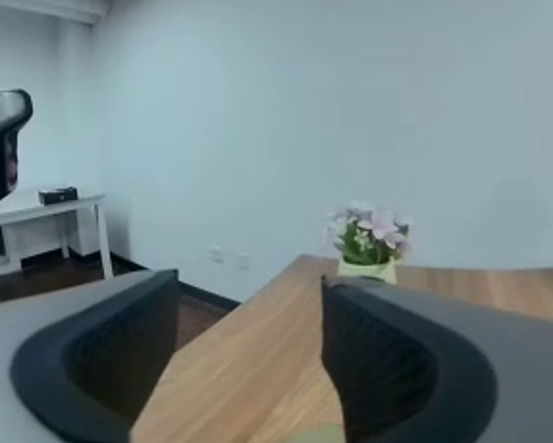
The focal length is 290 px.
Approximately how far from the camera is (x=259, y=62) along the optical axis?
1283mm

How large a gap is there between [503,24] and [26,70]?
3432 mm

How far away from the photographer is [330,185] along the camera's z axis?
1.319 meters

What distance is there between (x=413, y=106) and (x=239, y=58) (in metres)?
0.889

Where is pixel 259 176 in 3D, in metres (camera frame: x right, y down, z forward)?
(-0.088, -0.230, 1.498)

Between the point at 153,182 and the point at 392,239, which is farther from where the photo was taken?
the point at 153,182

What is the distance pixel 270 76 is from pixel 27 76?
2.435m

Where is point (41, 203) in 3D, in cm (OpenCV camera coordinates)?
(-155.5, -2.2, 162.6)

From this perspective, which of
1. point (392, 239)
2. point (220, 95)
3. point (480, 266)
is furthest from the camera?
point (220, 95)

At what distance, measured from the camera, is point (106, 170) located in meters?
2.292

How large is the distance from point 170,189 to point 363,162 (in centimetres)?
128.5

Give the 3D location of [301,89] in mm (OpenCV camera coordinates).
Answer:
(124, -591, 1229)

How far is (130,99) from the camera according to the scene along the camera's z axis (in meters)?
1.889

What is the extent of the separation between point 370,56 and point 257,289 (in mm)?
1368

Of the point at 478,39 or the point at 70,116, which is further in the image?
the point at 70,116

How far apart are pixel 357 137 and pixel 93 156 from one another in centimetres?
232.6

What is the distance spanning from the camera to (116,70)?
1895 millimetres

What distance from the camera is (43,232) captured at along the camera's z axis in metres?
2.384

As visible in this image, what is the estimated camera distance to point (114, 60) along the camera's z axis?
188.8 cm

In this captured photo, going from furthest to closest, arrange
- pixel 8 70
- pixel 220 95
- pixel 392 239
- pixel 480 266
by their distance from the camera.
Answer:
1. pixel 8 70
2. pixel 220 95
3. pixel 480 266
4. pixel 392 239

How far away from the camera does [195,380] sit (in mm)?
417

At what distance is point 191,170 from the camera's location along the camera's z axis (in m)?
1.740

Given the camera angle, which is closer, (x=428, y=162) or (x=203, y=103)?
(x=428, y=162)
